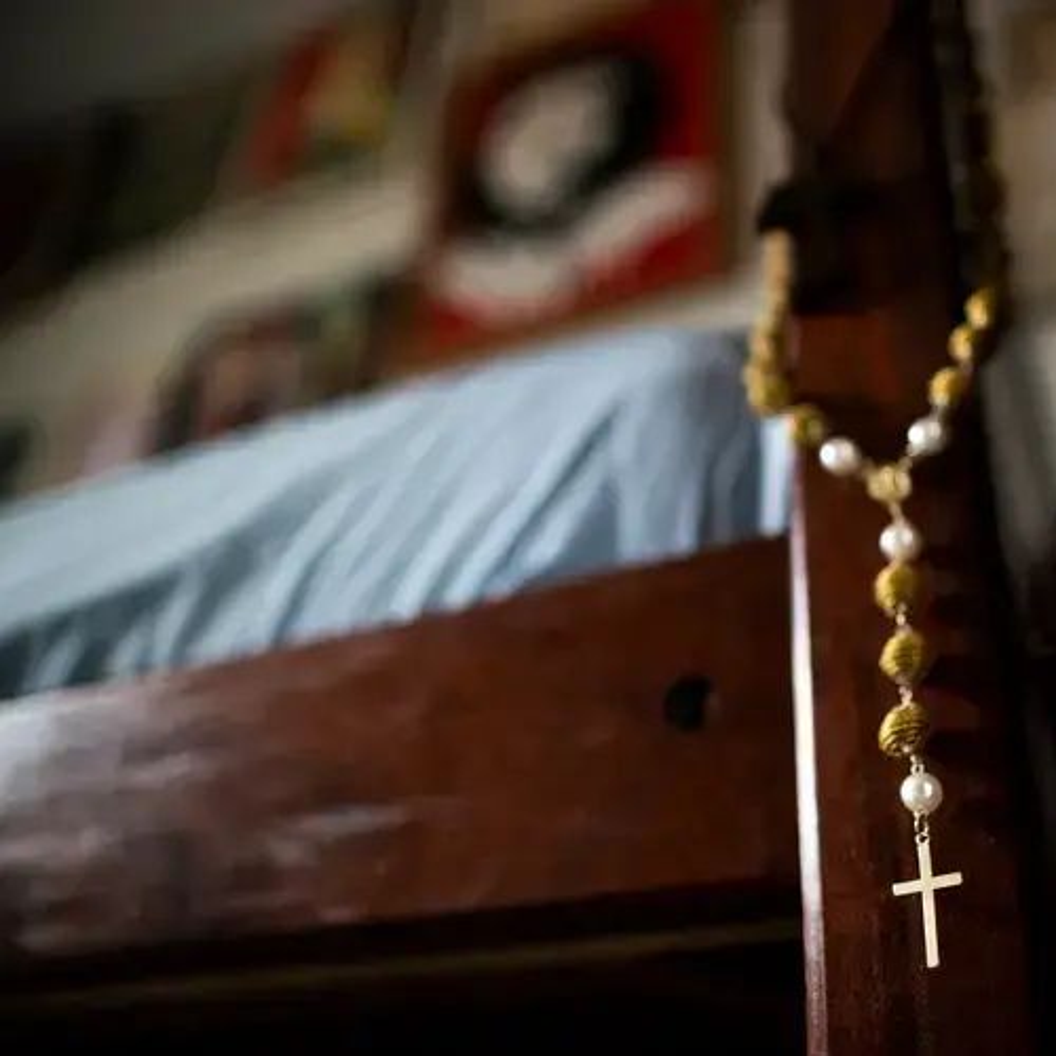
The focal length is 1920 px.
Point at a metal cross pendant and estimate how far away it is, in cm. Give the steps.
Pixel: (928, 898)
Edge pixels: (926, 837), (932, 966)
Size in pixels = √((932 − 926)² + (966 − 837)²) = 129 px
Physical size ≈ 3.9 cm
Depth = focal length × physical size / size in pixels = 1920 × 3.9 / 129 = 58.0 cm
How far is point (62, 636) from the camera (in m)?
0.827
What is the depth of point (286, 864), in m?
0.663
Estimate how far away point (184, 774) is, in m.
0.690
